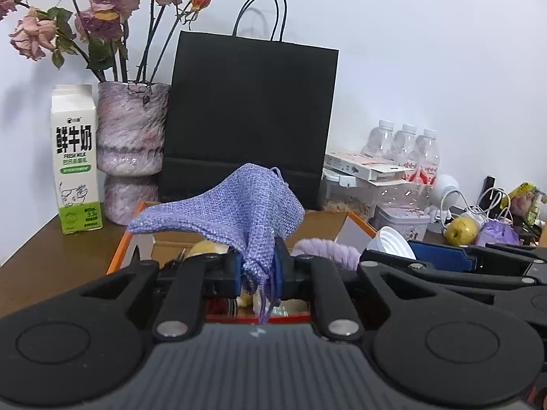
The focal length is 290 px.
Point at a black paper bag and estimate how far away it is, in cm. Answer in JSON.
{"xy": [249, 118], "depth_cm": 44.5}
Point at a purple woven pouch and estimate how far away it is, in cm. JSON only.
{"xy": [237, 212], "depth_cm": 16.8}
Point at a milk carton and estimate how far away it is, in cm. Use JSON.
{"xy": [74, 161], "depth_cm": 38.4}
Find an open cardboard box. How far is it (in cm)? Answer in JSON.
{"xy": [329, 226], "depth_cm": 46.7}
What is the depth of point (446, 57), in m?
0.556
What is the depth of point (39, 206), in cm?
55.3
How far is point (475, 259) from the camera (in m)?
0.145
